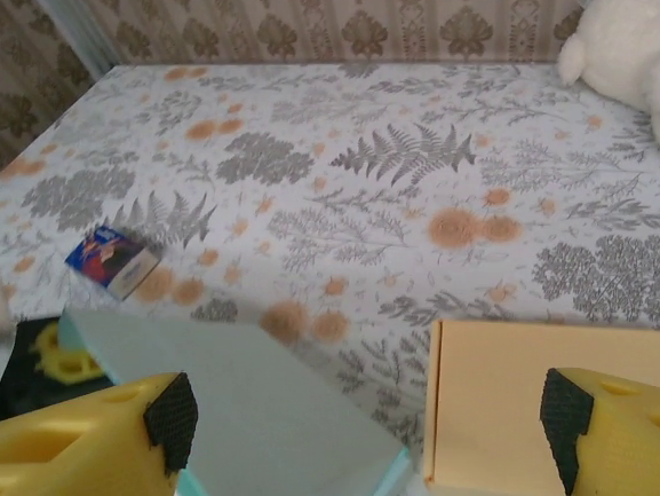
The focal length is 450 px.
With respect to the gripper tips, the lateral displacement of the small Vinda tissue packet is 24.2 centimetres to the left.
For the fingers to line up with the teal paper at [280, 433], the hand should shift 3.9 centimetres to the left.
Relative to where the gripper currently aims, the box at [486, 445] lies 7.0 centimetres to the right and 15.3 centimetres down.
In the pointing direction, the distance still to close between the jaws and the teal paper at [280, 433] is 7.7 centimetres.
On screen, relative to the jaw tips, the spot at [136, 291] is higher.
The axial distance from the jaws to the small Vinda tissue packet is 30.3 centimetres.
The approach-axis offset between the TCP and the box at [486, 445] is 10.7 centimetres.
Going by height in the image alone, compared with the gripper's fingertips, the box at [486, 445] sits lower.
